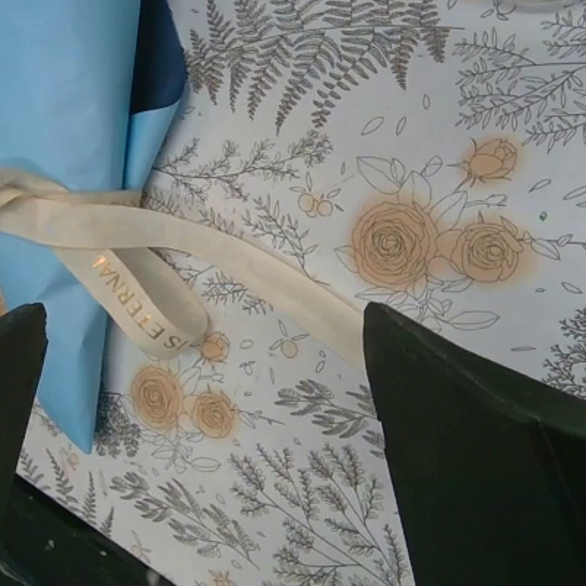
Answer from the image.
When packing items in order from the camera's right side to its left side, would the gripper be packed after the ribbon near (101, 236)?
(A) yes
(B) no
B
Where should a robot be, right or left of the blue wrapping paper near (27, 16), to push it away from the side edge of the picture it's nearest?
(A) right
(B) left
B
